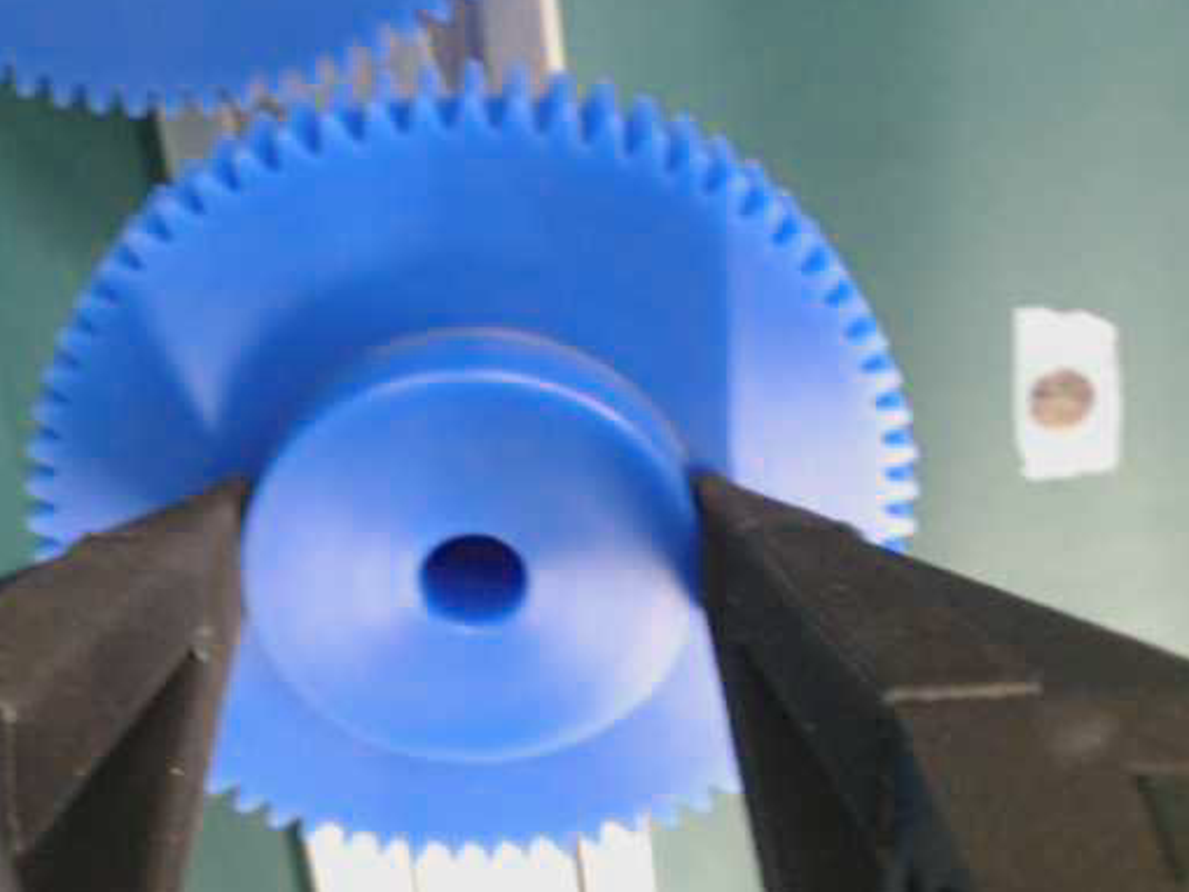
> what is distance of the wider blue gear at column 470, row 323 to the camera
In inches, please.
That's 6.3 inches.
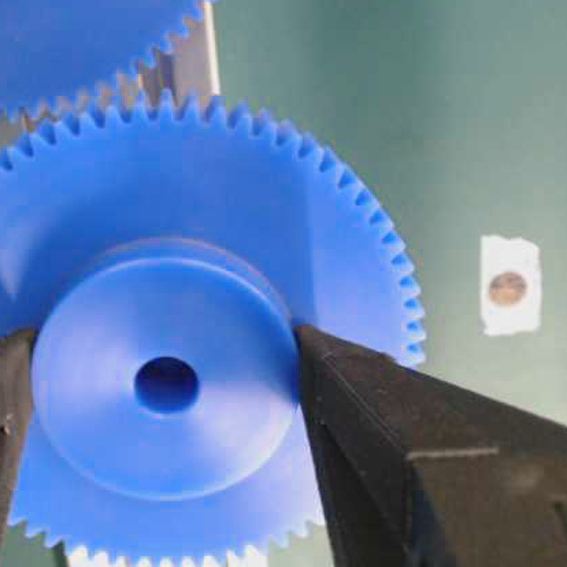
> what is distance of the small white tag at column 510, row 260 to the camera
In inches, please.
That's 10.5 inches.
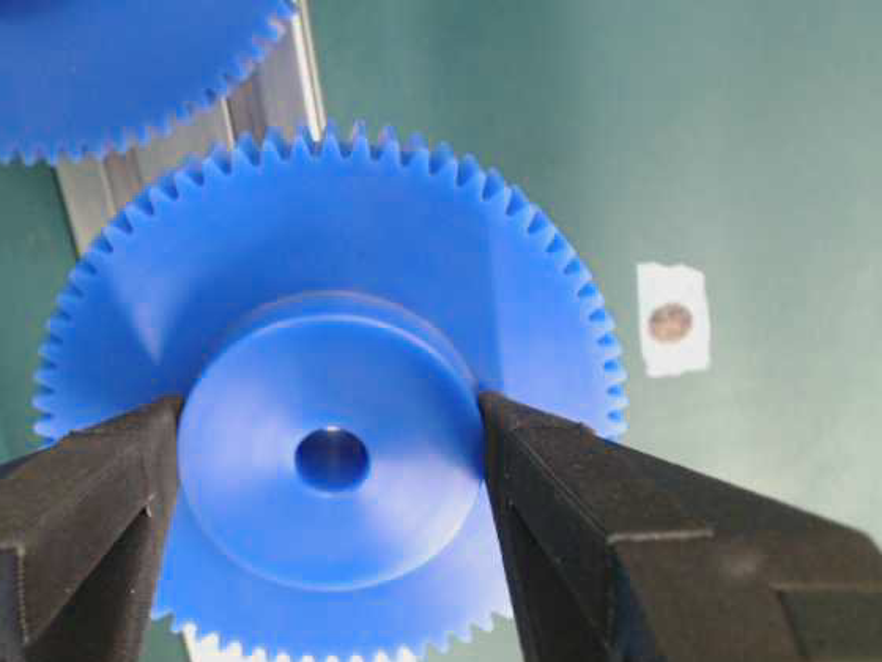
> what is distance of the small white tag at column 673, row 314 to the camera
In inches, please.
That's 10.7 inches.
